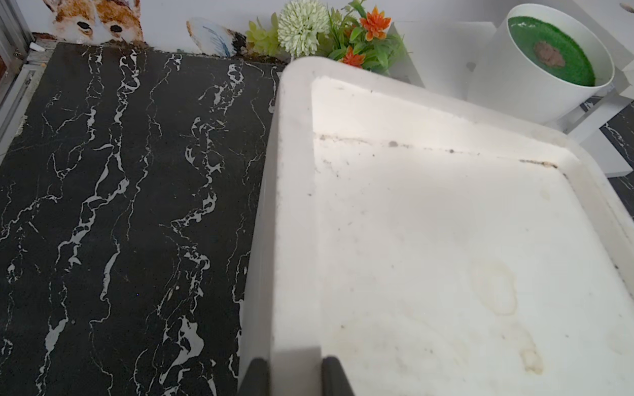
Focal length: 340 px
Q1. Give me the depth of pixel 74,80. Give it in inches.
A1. 17.6

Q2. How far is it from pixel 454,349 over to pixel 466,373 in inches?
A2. 0.3

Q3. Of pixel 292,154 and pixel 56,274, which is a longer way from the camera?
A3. pixel 56,274

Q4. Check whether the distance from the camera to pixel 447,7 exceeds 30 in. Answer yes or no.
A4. No

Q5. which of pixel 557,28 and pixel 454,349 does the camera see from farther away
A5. pixel 557,28

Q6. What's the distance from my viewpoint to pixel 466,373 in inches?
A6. 5.3

